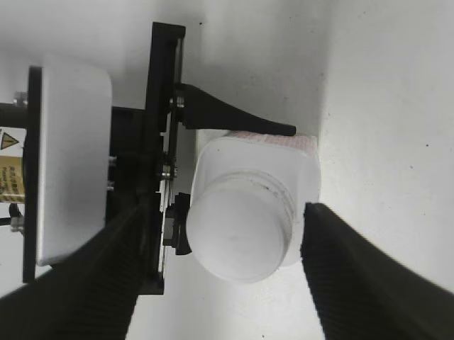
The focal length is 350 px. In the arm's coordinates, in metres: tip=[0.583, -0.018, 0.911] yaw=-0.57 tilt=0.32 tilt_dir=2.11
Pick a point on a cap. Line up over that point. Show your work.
Cap: pixel (237, 229)
Where the gripper would land: (225, 230)
Error right in the image ≈ 0.004 m
Error up in the image ≈ 0.000 m
Image right, in the arm's axes = (cos(yaw), sin(yaw)) = (cos(-0.57), sin(-0.57)) = (0.842, -0.540)
Image up, in the arm's axes = (-sin(yaw), cos(yaw)) = (0.540, 0.842)
Move = error right × image right + error up × image up = 0.004 × (0.842, -0.540) + 0.000 × (0.540, 0.842) = (0.003, -0.002) m
New position = tip + move = (0.583, -0.018) + (0.003, -0.002) = (0.586, -0.020) m
Distance to move = √(0.003² + (-0.002)²) = 0.004 m
Lined up before moving (within 0.02 m)? 0.004 < 0.02, so yes
